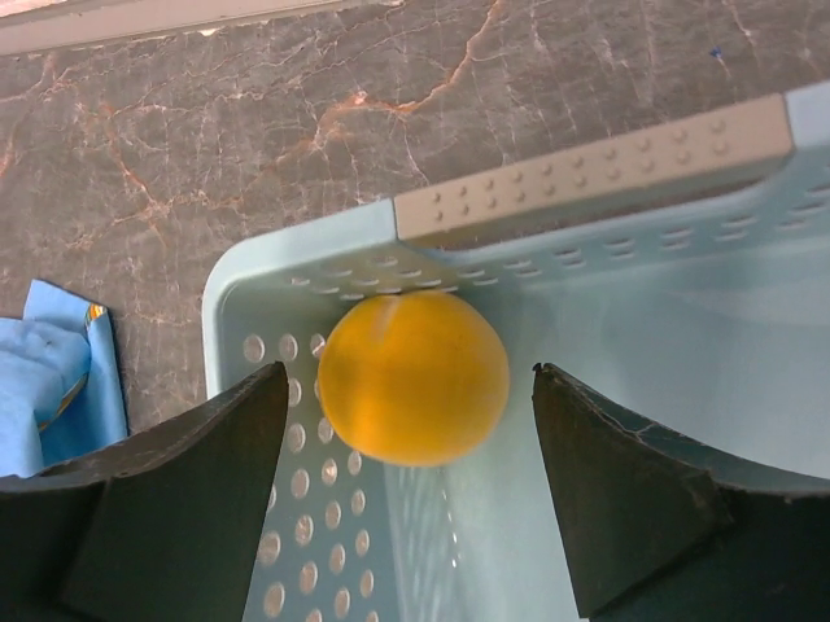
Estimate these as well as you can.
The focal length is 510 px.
Operator question: is the basket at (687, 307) on the right of the gripper? Write 1 for yes and 0 for no.

1

How far to go forward till I'm level with the basket?

2.4 centimeters

What is the distance that the fingertips are from the yellow fruit?

0.3 centimeters

